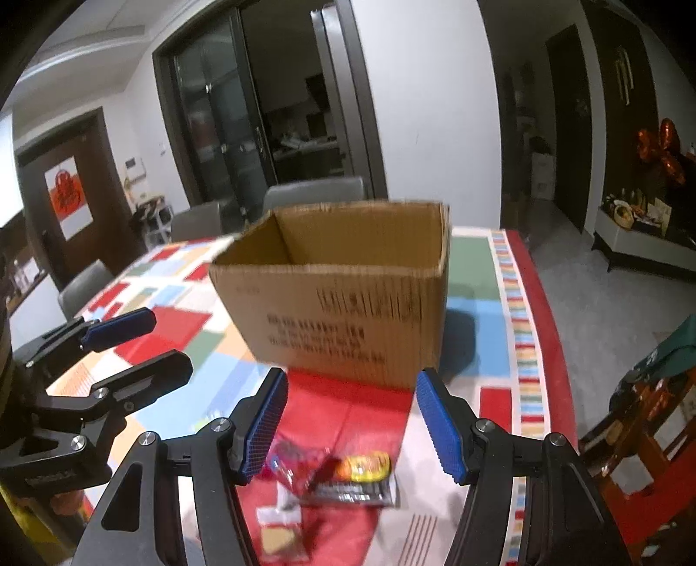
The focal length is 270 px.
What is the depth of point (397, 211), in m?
0.29
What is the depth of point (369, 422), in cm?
25.0
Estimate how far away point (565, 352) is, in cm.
99.2
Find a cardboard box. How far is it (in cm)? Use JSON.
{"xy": [327, 289], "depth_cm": 20.7}
